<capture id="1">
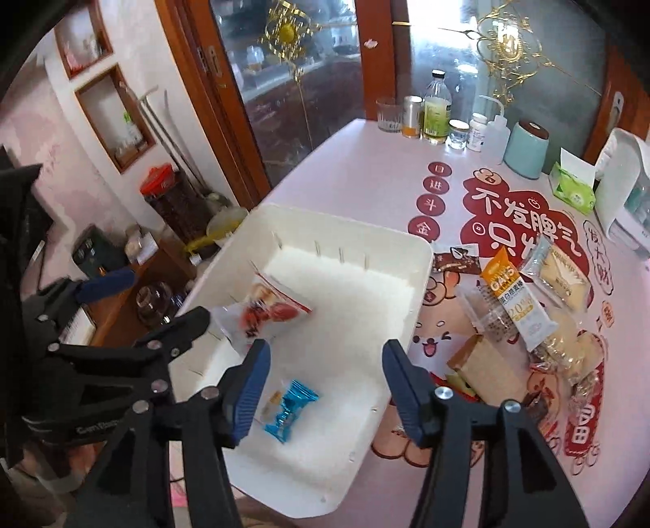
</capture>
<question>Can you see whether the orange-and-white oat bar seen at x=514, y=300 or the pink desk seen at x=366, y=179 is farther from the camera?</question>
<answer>pink desk</answer>
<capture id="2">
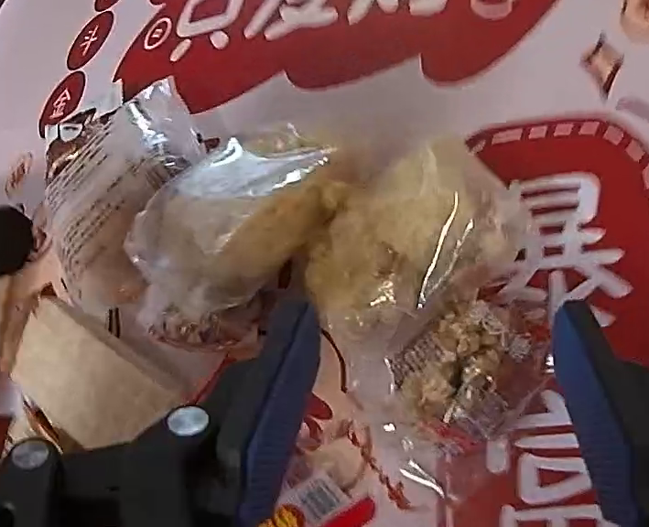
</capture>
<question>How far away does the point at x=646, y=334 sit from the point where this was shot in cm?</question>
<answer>17.9</answer>
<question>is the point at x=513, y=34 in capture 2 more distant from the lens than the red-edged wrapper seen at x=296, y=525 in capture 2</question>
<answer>Yep.</answer>
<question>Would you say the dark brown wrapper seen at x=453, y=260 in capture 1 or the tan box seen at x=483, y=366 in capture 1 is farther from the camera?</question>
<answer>dark brown wrapper</answer>
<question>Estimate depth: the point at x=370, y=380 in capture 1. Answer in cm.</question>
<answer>27.1</answer>
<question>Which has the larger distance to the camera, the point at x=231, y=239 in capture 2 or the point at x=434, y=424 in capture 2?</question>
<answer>point at x=231, y=239 in capture 2</answer>
